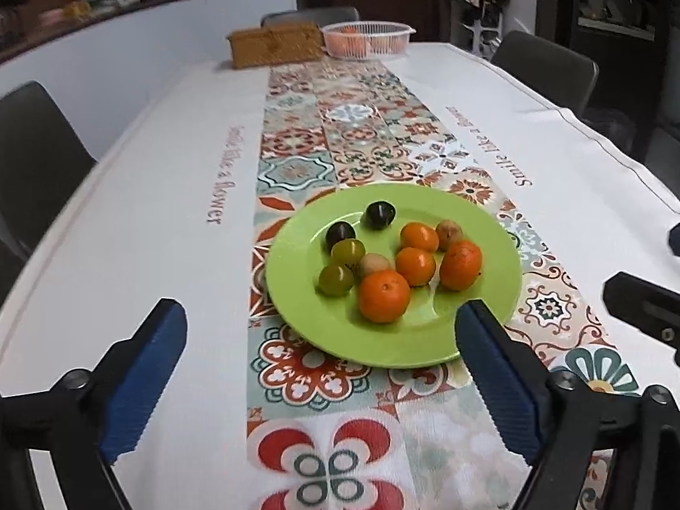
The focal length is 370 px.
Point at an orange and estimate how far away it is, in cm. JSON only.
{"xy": [384, 292], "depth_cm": 26.1}
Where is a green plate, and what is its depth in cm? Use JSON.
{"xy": [421, 339], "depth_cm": 24.6}
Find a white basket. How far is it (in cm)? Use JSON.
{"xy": [346, 39], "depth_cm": 95.7}
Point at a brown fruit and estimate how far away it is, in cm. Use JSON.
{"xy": [447, 231], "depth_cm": 32.0}
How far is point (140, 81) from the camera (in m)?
1.763
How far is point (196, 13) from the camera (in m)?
1.705
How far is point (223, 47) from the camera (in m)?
1.826
